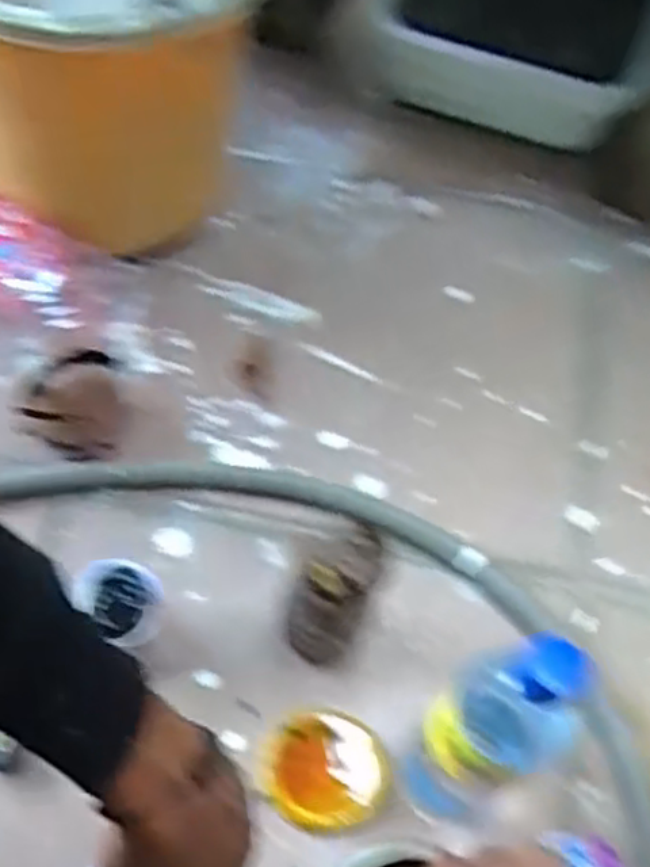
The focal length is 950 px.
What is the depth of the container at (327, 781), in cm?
65.8
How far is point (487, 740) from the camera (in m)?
0.532
